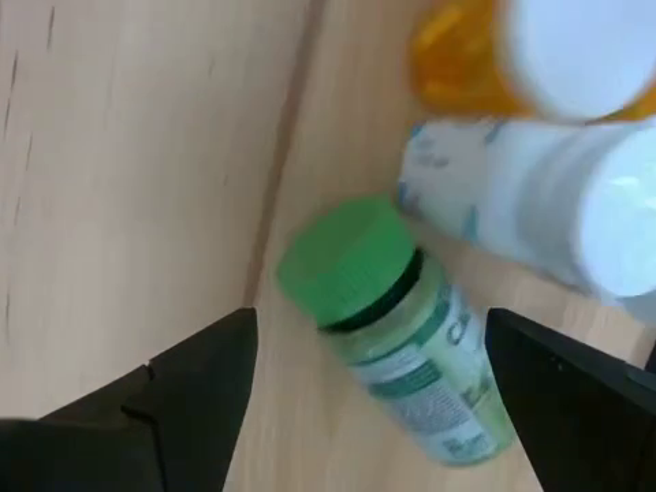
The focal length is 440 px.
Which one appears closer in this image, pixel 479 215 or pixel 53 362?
pixel 479 215

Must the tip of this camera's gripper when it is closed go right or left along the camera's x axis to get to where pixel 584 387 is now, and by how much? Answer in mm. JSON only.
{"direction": "right", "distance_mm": 29}

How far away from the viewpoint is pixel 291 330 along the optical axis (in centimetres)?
17.6

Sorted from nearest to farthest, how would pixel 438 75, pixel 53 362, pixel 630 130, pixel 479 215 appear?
1. pixel 630 130
2. pixel 479 215
3. pixel 438 75
4. pixel 53 362

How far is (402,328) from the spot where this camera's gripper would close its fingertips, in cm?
2.5

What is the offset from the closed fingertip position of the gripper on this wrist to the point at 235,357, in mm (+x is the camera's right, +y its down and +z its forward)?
(-31, 3, -21)

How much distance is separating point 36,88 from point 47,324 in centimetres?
9.9

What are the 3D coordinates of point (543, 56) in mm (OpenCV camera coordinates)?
(51, -44, 103)

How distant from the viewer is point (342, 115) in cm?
16.1

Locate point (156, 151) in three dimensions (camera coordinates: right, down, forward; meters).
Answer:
(-0.073, -0.041, 0.190)

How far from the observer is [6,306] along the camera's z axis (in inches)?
7.48

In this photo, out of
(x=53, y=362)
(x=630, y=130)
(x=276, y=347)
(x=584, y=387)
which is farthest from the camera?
(x=53, y=362)

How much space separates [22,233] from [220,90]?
101mm

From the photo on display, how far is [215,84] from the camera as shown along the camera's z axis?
7.49 inches

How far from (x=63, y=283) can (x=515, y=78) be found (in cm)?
19.2

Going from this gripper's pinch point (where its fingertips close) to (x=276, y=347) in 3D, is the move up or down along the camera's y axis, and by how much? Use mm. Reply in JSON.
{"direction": "down", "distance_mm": 21}

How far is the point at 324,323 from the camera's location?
0.457ft

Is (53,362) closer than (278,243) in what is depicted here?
No

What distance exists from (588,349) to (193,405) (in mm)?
70

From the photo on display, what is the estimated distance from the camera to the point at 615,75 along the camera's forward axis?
4.31 inches

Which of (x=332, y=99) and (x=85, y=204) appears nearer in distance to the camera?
(x=332, y=99)

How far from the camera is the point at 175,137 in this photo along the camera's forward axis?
0.191 metres

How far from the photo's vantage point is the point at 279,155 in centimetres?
20.4

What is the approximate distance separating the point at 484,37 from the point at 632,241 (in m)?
0.066

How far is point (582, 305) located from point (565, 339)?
152mm

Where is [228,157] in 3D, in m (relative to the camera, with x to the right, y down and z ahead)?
(-0.044, -0.039, 0.199)

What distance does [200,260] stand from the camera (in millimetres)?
206
